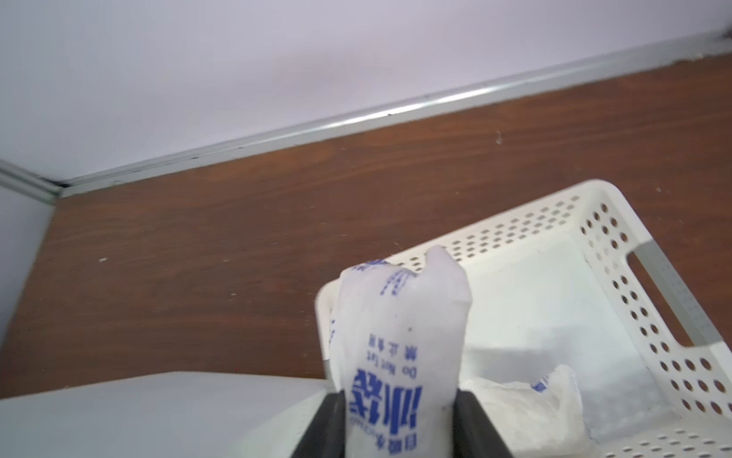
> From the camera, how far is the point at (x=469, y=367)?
about 0.314 meters
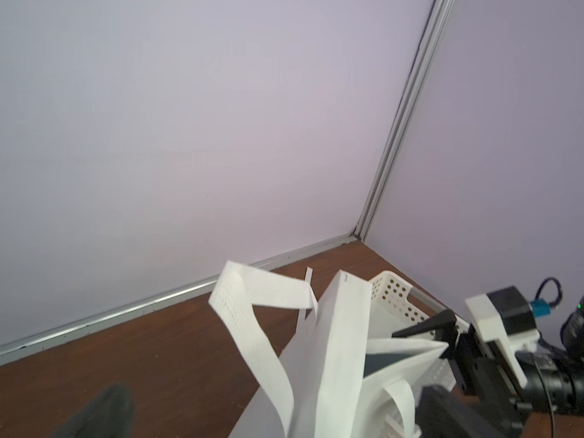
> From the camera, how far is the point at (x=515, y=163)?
about 0.593 meters
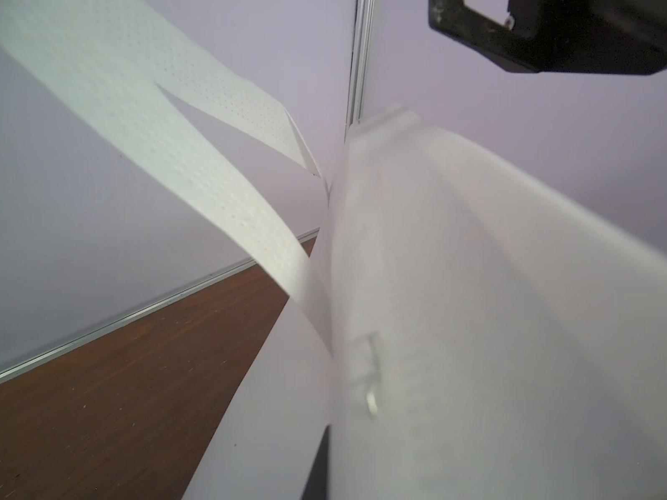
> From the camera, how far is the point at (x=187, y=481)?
about 0.247 meters
